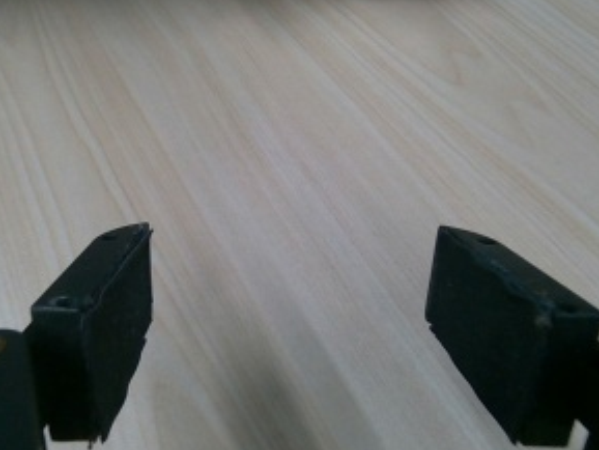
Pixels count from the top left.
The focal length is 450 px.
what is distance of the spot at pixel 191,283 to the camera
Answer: Approx. 149 millimeters
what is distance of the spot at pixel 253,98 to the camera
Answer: Approx. 195 millimeters
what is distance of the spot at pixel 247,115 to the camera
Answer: Approx. 190 millimeters
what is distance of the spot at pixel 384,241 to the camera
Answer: Approx. 165 millimeters
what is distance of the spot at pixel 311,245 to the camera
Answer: Approx. 161 millimeters
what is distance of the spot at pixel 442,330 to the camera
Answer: Approx. 97 millimeters
